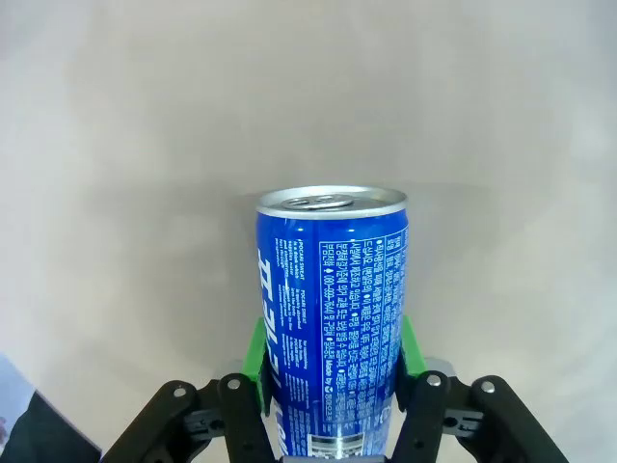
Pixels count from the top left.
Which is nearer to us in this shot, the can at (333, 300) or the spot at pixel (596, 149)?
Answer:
The can at (333, 300).
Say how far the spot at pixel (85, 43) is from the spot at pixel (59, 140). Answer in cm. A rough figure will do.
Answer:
6 cm.
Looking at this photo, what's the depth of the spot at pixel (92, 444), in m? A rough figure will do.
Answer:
0.23 m.
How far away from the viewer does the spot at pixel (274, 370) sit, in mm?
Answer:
116 mm.
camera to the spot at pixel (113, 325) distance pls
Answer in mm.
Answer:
191 mm.
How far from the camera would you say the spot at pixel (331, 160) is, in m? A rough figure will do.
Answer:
0.16 m.
